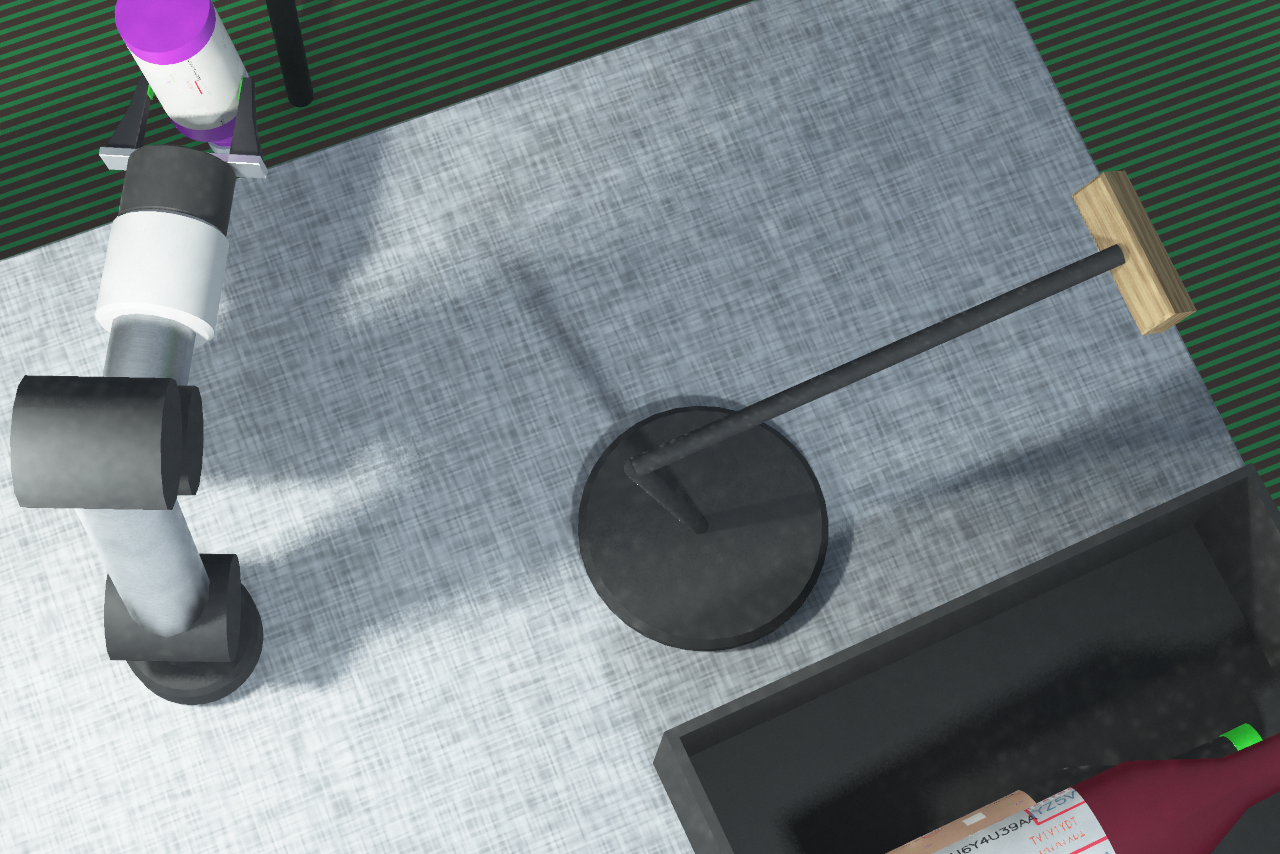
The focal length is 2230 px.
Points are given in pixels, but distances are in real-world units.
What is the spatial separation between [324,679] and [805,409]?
364mm

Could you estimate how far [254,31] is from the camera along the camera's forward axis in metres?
2.407

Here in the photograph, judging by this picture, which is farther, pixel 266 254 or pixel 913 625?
pixel 266 254

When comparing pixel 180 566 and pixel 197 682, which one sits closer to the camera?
pixel 180 566

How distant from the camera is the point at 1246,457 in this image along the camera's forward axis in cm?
232.0

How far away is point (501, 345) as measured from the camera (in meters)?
1.494

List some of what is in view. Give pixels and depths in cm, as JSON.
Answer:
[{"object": "bottle", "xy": [186, 64], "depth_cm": 132.1}]

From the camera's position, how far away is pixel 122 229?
52.28 inches

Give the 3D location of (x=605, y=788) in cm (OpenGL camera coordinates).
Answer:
(-2.2, -22.9, -141.0)

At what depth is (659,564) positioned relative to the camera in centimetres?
143.7

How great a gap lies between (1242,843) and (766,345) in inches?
17.54

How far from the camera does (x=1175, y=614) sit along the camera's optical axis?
1460mm

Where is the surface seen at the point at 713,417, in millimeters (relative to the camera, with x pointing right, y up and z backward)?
(48, 6, -1468)

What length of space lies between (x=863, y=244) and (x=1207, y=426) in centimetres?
26.2

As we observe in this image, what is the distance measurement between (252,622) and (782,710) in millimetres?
338

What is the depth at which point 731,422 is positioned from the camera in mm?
1233

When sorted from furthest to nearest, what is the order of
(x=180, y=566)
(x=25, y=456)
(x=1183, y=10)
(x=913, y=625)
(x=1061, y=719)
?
(x=1183, y=10) > (x=1061, y=719) > (x=913, y=625) > (x=180, y=566) > (x=25, y=456)

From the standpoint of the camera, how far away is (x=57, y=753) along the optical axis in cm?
139.9
